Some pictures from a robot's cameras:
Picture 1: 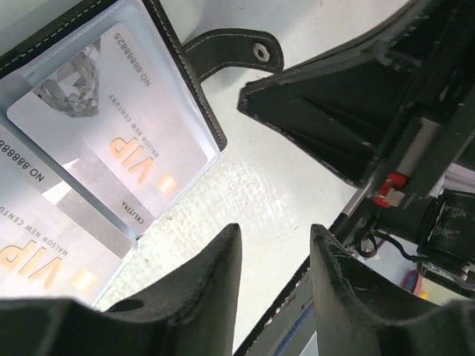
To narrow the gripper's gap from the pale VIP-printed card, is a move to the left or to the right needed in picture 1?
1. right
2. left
2
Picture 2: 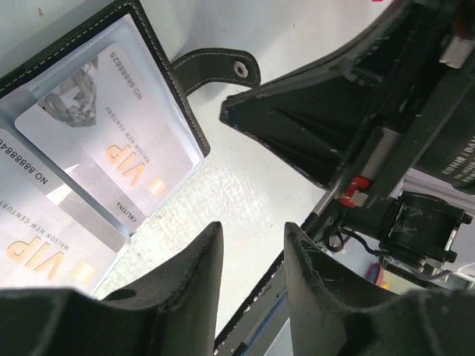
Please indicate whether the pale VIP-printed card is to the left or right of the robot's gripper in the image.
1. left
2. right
1
